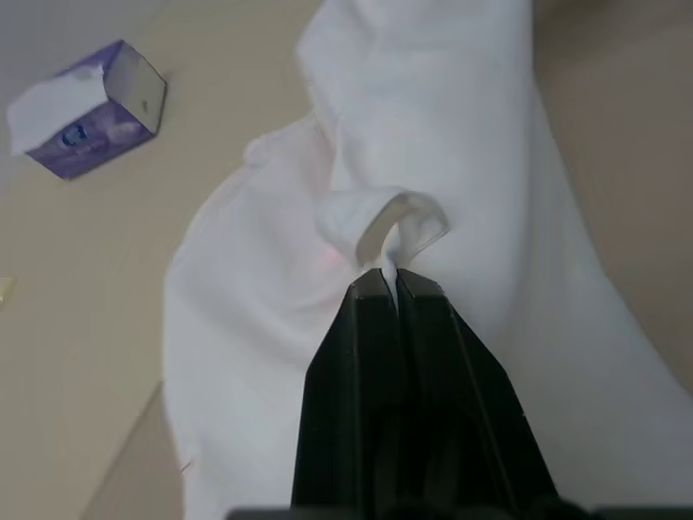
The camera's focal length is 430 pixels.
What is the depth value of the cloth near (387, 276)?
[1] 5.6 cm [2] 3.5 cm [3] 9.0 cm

3

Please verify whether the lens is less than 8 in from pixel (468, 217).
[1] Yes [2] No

1

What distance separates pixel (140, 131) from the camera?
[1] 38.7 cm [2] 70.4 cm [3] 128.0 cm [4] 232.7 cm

1

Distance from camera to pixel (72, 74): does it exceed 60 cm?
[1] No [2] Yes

1

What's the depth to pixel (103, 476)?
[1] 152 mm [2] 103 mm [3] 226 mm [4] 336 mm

3

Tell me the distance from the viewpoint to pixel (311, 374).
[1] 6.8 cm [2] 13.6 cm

1

